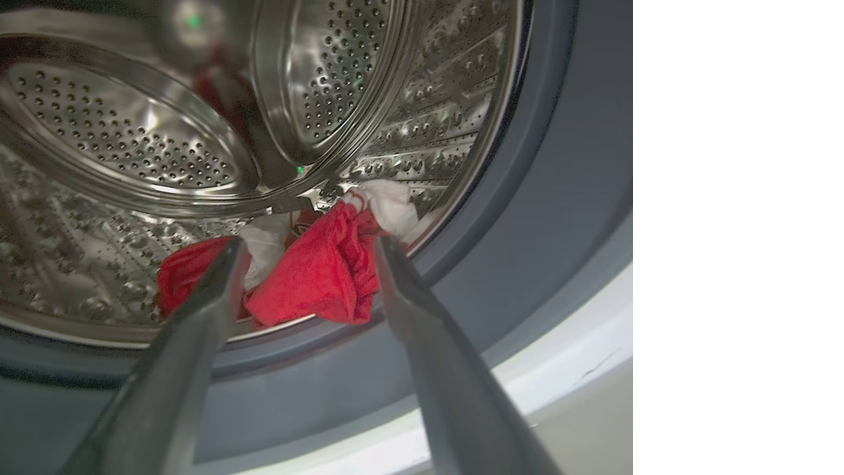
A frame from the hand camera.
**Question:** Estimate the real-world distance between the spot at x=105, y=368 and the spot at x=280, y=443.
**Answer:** Approximately 11.7 cm

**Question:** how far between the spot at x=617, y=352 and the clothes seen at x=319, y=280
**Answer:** Approximately 19.8 cm

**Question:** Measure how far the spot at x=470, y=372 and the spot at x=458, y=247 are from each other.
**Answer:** Approximately 17.5 cm

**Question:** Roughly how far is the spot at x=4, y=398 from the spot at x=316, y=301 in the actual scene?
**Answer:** Approximately 18.0 cm

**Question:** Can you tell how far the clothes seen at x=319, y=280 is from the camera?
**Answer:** Approximately 24.1 cm

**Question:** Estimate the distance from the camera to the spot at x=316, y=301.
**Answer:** Approximately 24.7 cm

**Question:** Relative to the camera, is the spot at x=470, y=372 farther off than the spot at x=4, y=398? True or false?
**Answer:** False

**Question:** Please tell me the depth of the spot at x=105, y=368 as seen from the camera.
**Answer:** Approximately 19.4 cm

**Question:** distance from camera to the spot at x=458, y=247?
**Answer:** Approximately 22.2 cm

